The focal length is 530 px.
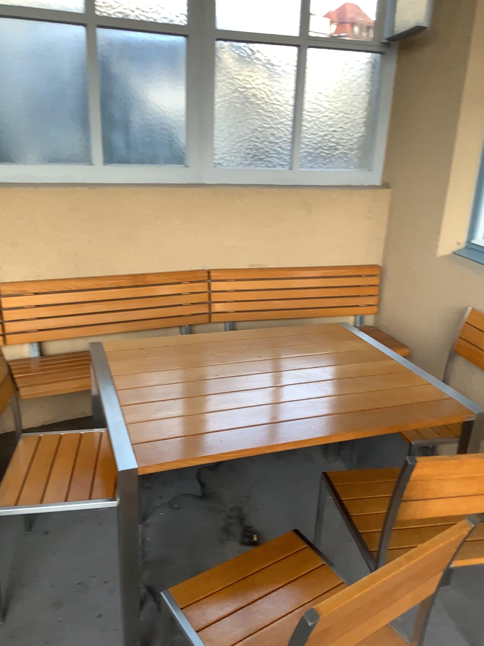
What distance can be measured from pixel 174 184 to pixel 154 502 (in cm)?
160

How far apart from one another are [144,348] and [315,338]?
73 centimetres

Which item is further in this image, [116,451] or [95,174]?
[95,174]

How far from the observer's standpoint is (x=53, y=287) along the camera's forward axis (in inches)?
106

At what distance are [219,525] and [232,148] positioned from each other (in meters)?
2.01

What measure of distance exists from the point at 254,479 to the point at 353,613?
163 cm

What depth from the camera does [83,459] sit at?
1.87m

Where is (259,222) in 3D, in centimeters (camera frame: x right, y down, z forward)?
(11, -54, 306)

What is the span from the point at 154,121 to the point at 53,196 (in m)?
0.70

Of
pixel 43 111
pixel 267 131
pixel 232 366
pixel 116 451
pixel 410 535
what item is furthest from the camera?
pixel 267 131

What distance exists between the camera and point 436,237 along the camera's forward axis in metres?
2.73

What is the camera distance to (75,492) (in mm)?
1702

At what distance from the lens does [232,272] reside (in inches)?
121

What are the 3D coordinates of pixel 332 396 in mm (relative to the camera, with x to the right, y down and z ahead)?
(310, 271, 1806)

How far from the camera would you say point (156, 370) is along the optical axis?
1.93 m

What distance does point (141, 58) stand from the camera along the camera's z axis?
2.75 metres

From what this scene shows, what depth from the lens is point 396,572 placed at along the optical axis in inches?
38.0

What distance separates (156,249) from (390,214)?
1.41m

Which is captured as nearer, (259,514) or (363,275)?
(259,514)

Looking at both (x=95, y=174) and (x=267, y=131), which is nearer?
(x=95, y=174)

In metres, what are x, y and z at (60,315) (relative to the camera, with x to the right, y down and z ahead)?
(-0.92, 0.00, 2.73)

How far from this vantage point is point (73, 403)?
101 inches

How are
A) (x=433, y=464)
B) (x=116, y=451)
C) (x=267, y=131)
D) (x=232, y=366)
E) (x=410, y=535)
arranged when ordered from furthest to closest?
(x=267, y=131) > (x=232, y=366) > (x=410, y=535) > (x=116, y=451) > (x=433, y=464)
